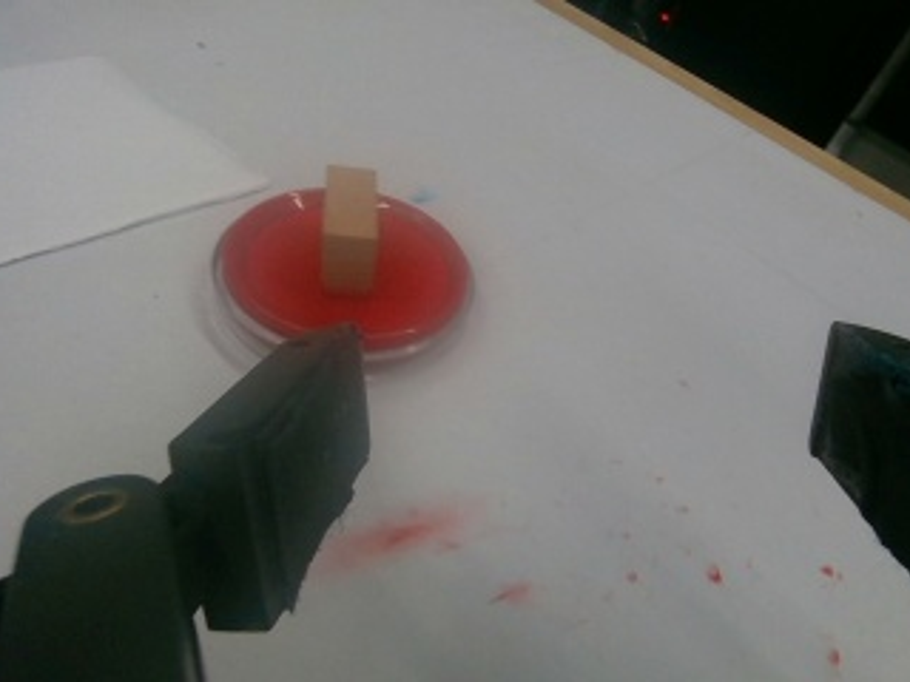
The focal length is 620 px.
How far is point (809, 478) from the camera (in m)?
0.21
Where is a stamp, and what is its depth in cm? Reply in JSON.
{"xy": [351, 225], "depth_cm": 17.4}
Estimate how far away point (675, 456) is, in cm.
20.0
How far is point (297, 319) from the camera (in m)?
0.17
